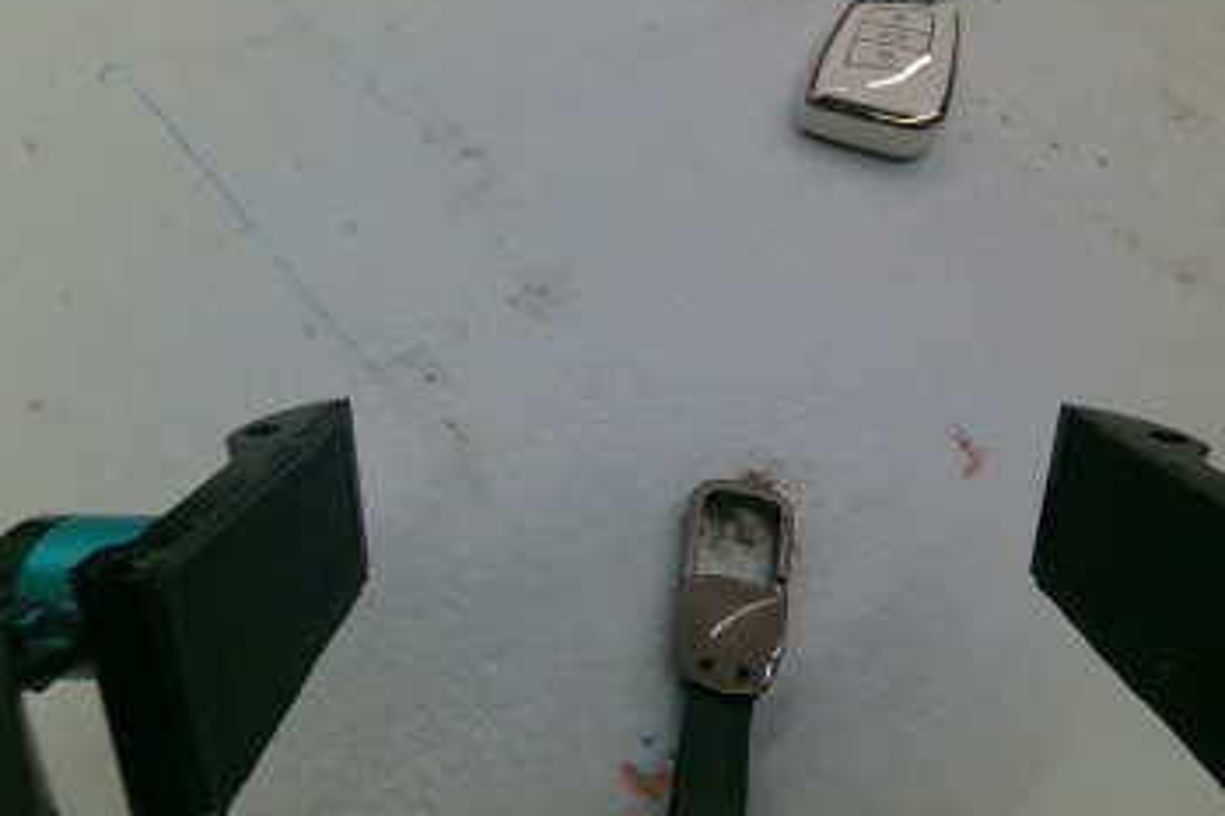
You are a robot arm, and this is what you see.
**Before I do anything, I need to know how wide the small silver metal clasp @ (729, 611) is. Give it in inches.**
0.8 in

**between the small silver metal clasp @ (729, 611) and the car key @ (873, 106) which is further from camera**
the car key

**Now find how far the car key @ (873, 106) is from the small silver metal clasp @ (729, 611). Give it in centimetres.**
14.8 cm

